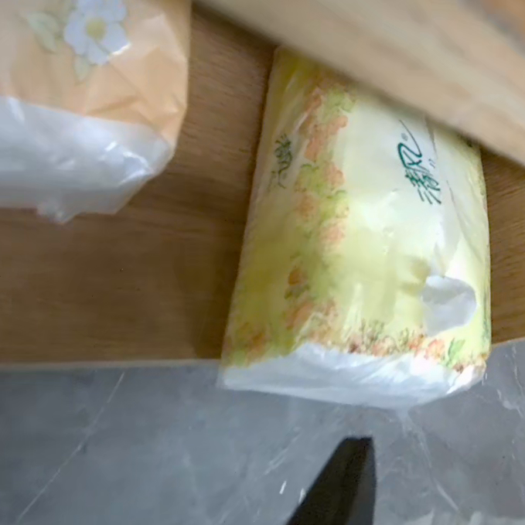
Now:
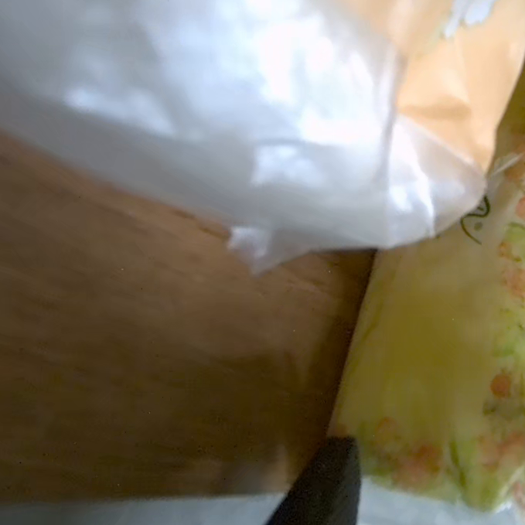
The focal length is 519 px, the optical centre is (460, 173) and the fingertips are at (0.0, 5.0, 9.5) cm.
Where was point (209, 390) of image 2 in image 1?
[115, 304]
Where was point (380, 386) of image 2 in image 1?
[242, 303]
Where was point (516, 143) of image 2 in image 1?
[306, 102]
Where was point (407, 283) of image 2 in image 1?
[256, 232]
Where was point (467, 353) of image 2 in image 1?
[277, 265]
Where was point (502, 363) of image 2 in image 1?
[294, 263]
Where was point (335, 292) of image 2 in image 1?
[221, 234]
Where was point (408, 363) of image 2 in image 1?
[253, 284]
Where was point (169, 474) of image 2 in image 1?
[99, 349]
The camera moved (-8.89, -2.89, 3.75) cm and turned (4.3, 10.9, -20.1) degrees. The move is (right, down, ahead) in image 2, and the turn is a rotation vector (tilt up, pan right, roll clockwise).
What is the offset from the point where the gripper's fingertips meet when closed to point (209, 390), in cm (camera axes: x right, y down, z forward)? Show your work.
Same point in image 1: (115, 304)
Lens distortion: small
Without the rotation = (115, 304) rotated by (-4.3, -10.9, 20.1) degrees = (-94, 201)
Shift in x = -94 - 209 = -303 px
Pixels from centre = -94 - 460 = -554 px
Depth = (focal length × move right - pixels from centre × move ahead) / shift = (519 × (-8.89) - (-554) × 3.75) / (-303) = (-4613.91 - (-2077.5)) / (-303) = -2536.41 / (-303) = 8.4 cm
Right of the camera ≈ -4.0 cm
Down from the camera ≈ 3.3 cm
From the fingertips = (right, down, depth) - fingertips = (-4.0, 3.3, 8.4) - (0.0, 5.0, 9.5) = (-4.0, -1.7, -1.1) cm
Between the fingers? no
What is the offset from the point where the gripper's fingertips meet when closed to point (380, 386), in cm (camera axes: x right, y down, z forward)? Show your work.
Same point in image 1: (242, 303)
Lens distortion: small
Without the rotation = (242, 303) rotated by (-4.3, -10.9, 20.1) degrees = (66, 249)
Shift in x = 66 - 380 = -314 px
Pixels from centre = 66 - 460 = -394 px
Depth = (focal length × move right - pixels from centre × move ahead) / shift = (519 × (-8.89) - (-394) × 3.75) / (-314) = (-4613.91 - (-1477.5)) / (-314) = -3136.41 / (-314) = 10.0 cm
Right of the camera ≈ -1.5 cm
Down from the camera ≈ 3.8 cm
From the fingertips = (right, down, depth) - fingertips = (-1.5, 3.8, 10.0) - (0.0, 5.0, 9.5) = (-1.5, -1.2, 0.5) cm
Between the fingers? maybe
